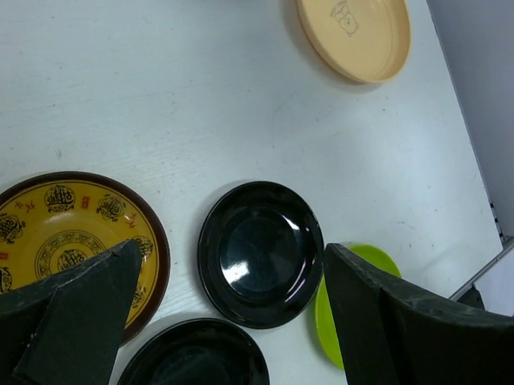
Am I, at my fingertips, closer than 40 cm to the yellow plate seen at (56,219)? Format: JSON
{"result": true}

